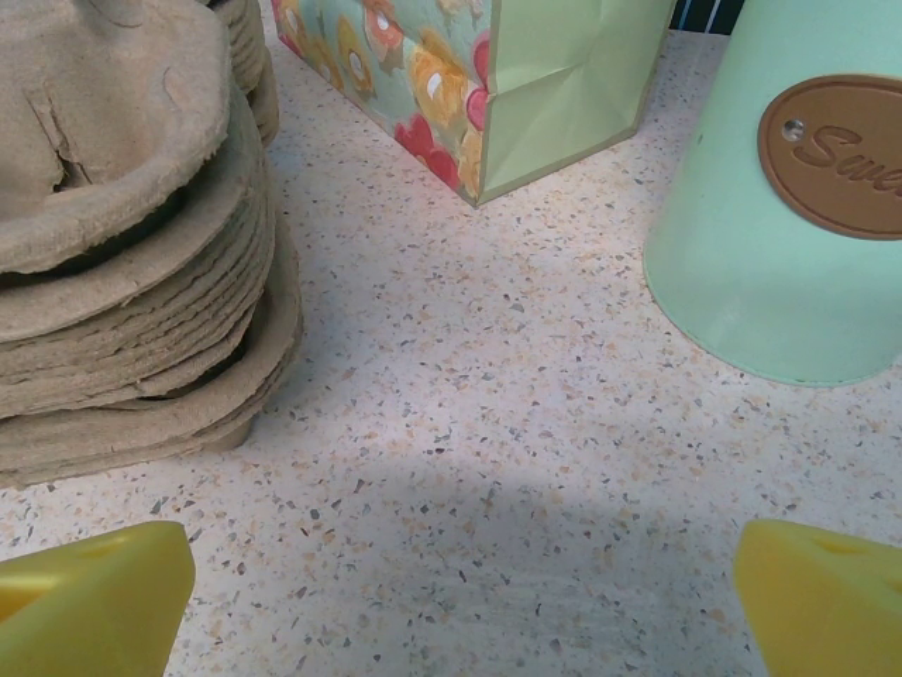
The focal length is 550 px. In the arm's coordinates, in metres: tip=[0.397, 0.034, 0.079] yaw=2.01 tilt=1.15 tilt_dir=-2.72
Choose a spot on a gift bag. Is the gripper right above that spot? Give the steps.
Gift bag: at (564, 71)
Where the gripper would land: (448, 638)
Gap right in the picture ≈ 0.045 m
Gap up in the picture ≈ 0.201 m
Picture right, in the arm's axes = (cos(yaw), sin(yaw)) = (cos(2.01), sin(2.01)) = (-0.425, 0.905)
Picture up, in the arm's axes = (-sin(yaw), cos(yaw)) = (-0.905, -0.425)
Move = gap right * picture right + gap up * picture up = 0.045 * (-0.425, 0.905) + 0.201 * (-0.905, -0.425) = (-0.201, -0.045) m
Goal = tip + move = (0.397, 0.034) + (-0.201, -0.045) = (0.196, -0.011) m
Length of the move = sqrt((-0.201)^2 + (-0.045)^2) = 0.206 m
Lined up (within 0.02 m)? 0.206 >= 0.02, so no
